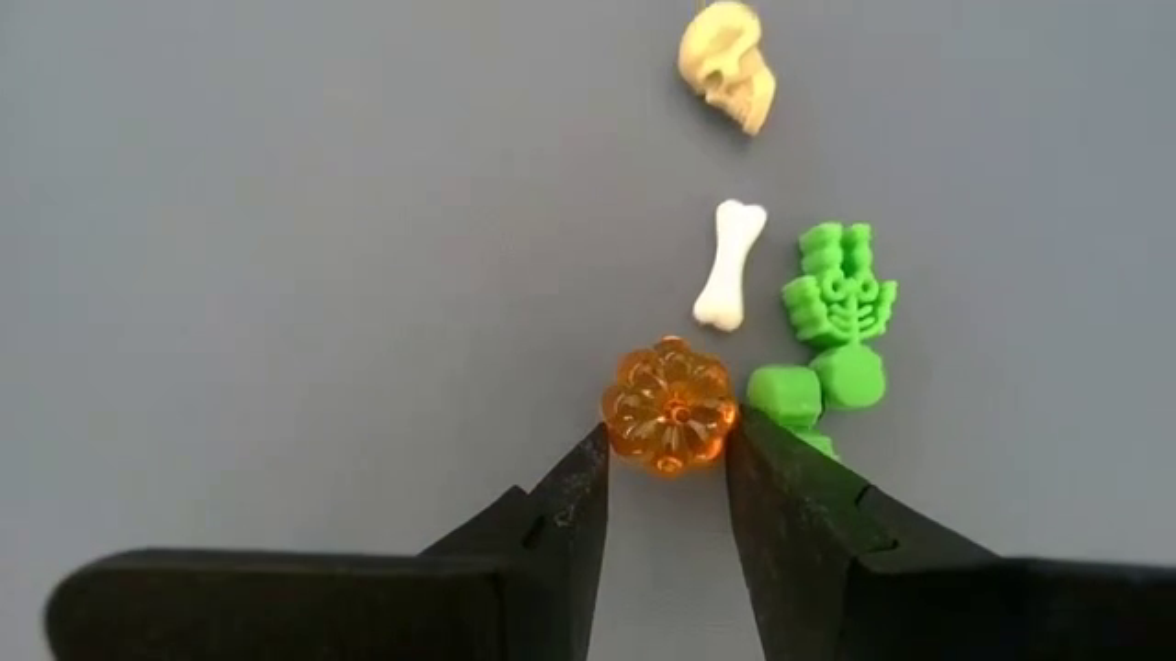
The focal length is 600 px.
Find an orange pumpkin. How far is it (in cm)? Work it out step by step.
Location: (671, 404)
Endpoints: (643, 466), (697, 351)
Size in the image = √((697 − 643)² + (466 − 351)²) = 127 px
Actual size ≈ 2.1 cm
Distance from the camera = focal length × actual size ÷ size in the image = 600 × 2.1 ÷ 127 = 9.9 cm
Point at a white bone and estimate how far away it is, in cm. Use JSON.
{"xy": [732, 263], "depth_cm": 11.1}
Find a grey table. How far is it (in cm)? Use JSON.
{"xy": [276, 276], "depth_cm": 11.1}
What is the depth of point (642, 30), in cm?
12.1
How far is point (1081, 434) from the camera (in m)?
0.119
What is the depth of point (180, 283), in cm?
11.0
